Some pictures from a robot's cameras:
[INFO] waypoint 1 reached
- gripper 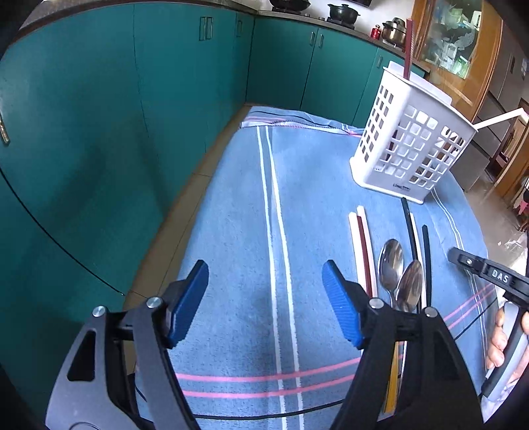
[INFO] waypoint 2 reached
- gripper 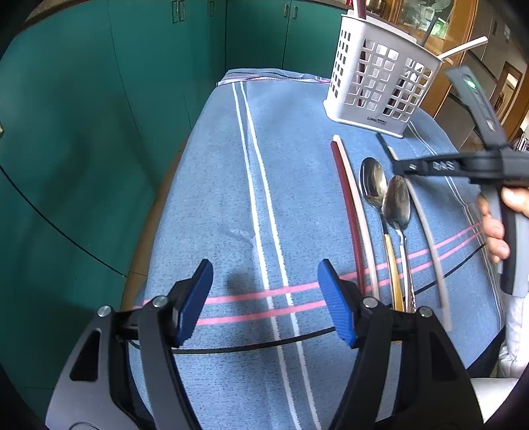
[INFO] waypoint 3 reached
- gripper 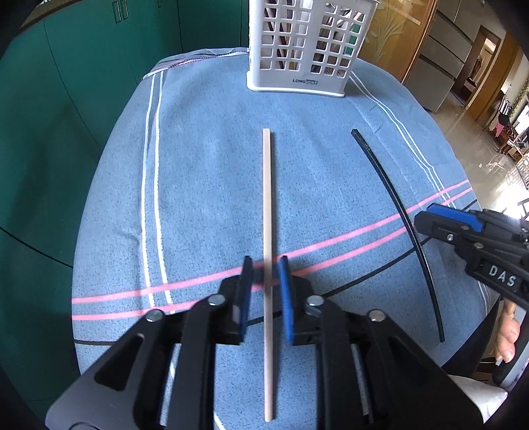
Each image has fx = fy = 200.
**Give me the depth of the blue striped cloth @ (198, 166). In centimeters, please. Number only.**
16.8

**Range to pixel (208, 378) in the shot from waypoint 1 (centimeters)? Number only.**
10.8

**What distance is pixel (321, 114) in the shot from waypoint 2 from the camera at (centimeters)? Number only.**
26.8

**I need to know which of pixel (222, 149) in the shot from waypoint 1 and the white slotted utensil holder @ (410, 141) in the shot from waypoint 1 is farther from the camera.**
pixel (222, 149) in the shot from waypoint 1

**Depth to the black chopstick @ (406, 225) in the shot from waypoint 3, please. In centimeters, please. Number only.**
15.9

